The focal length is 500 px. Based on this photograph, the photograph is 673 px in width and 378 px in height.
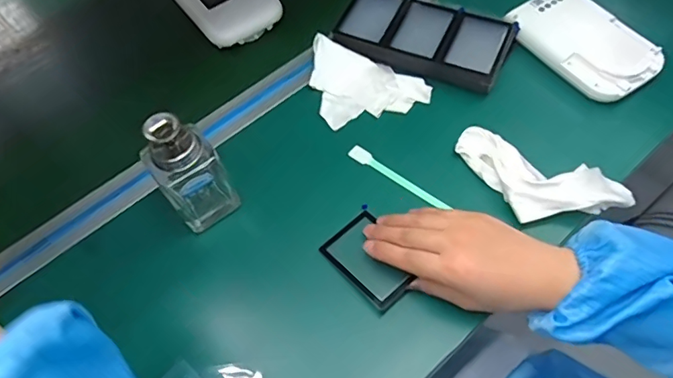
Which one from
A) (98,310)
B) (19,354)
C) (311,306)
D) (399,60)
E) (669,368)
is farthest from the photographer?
(399,60)

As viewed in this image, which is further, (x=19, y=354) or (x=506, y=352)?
(x=506, y=352)

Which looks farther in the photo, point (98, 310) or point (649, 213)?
point (649, 213)

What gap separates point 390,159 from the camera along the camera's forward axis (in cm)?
49.3

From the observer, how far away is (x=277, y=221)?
0.494 m

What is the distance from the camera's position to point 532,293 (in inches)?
14.34

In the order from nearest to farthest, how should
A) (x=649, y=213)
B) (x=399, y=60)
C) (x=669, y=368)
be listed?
(x=669, y=368)
(x=399, y=60)
(x=649, y=213)

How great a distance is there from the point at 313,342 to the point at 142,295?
0.160 meters

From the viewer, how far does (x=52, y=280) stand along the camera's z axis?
0.404 metres

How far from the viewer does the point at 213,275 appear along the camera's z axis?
0.471m

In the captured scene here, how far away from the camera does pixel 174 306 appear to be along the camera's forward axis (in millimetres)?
449

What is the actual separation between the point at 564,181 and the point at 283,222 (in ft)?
0.859

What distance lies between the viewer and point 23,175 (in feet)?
2.438

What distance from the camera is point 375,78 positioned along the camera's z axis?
541mm

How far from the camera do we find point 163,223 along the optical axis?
18.43 inches

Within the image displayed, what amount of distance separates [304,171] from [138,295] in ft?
0.623

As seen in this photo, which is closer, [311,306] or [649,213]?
[311,306]

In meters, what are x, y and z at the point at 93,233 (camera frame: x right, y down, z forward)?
(-0.211, 0.039, 0.435)

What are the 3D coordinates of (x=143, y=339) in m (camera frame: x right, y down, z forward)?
(-0.165, 0.129, 0.425)

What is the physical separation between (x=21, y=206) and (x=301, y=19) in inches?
20.04

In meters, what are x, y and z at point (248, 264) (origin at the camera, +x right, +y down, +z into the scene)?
(-0.085, 0.073, 0.483)

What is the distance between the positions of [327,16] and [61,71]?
43.0 cm

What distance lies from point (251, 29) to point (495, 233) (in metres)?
0.372
